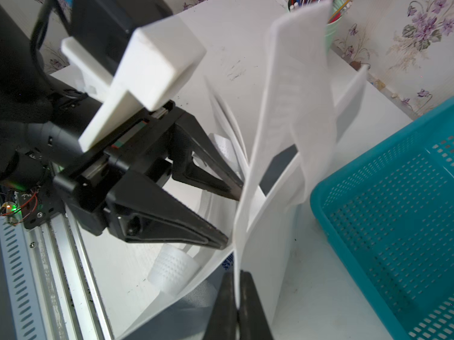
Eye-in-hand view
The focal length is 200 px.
I need to know whether the blue basket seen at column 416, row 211 is less than 23 in from the hand's fingertips.
A: No B: Yes
B
